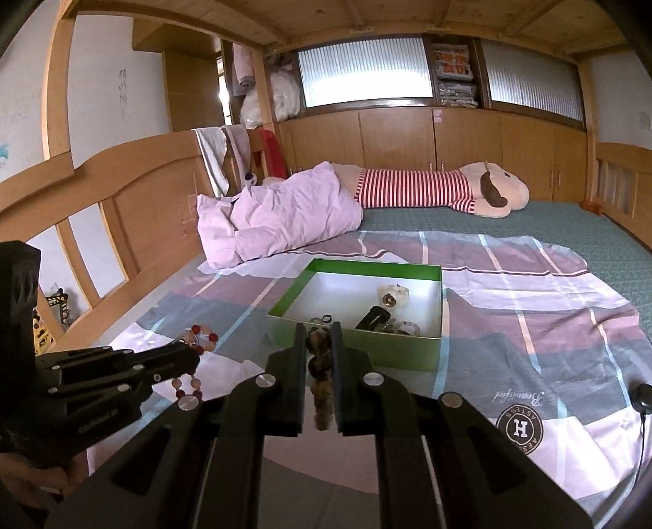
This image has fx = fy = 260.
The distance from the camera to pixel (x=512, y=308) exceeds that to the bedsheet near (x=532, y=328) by 2 inches.
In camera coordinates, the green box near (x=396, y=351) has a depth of 13 inches.
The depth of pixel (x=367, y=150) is 48 inches.
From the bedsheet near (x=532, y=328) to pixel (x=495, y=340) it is 4 inches.
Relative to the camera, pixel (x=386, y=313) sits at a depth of 17 inches.
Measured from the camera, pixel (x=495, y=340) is 13 inches away.
